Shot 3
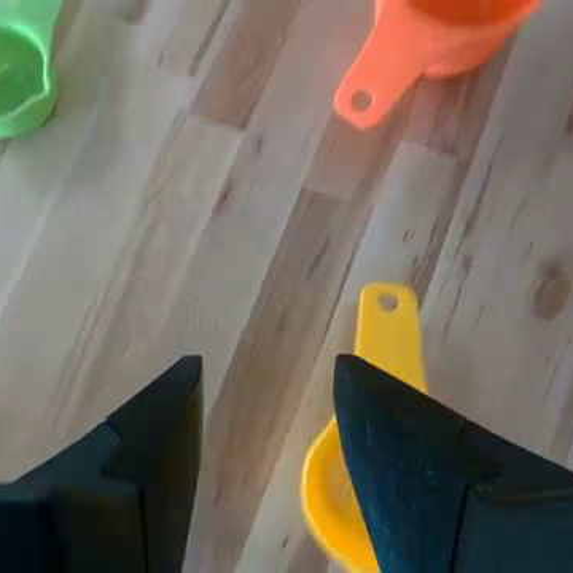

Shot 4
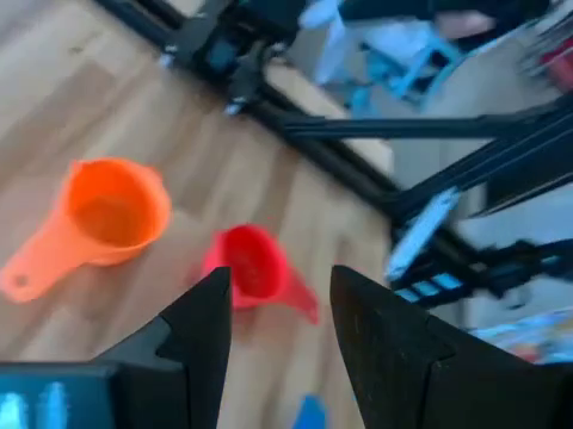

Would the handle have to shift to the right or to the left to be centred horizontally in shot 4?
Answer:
Right.
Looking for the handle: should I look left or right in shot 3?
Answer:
Right.
